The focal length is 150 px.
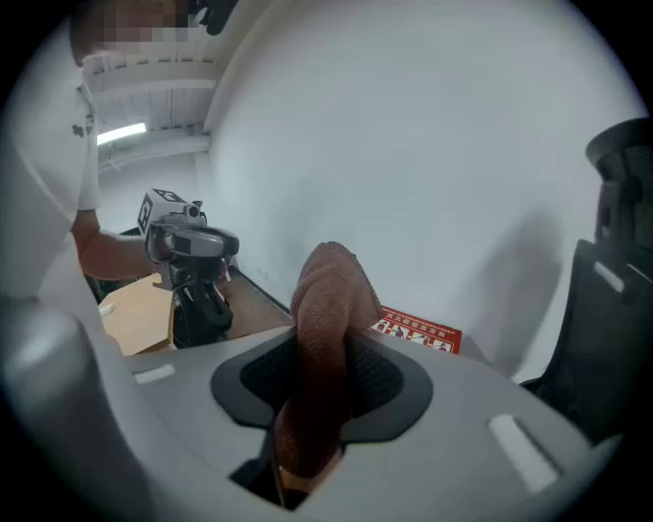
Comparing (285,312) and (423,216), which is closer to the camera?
(423,216)

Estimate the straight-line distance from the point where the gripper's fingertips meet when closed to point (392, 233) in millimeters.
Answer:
515

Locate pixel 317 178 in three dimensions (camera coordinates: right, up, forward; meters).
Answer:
(-0.047, 0.381, 0.683)

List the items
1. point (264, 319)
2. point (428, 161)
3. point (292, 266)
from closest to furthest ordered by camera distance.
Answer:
point (428, 161) → point (292, 266) → point (264, 319)

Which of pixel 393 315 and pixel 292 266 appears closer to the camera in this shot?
pixel 393 315

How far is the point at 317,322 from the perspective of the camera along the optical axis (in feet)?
0.308

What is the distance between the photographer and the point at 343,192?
61.7cm

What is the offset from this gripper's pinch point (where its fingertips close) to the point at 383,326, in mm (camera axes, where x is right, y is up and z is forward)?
(213, -200, 422)

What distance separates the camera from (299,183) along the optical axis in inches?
30.37

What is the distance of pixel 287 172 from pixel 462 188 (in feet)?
2.738

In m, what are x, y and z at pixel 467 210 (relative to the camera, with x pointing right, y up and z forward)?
(0.400, 0.139, 0.339)

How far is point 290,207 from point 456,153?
2.699 ft

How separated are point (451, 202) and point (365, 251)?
0.363 m

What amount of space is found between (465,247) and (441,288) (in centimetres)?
16.3

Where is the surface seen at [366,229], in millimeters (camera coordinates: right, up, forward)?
(157, 117, 602)

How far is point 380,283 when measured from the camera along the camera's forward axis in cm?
63.3

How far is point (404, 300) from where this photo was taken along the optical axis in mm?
573

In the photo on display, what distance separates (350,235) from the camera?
2.172 feet

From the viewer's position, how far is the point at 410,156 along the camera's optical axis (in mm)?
405

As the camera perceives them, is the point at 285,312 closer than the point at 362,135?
No

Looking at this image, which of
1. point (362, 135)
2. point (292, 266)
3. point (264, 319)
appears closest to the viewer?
point (362, 135)

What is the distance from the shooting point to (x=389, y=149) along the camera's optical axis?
1.448 ft

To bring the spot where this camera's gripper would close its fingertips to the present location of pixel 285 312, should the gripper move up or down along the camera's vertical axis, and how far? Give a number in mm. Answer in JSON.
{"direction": "down", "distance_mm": 476}

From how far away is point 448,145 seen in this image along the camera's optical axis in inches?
12.36

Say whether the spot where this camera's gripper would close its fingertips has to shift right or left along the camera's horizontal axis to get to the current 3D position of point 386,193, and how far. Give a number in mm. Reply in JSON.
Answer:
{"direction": "right", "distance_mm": 215}

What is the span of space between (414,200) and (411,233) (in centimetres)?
11.4

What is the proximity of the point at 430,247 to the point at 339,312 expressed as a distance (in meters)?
0.495
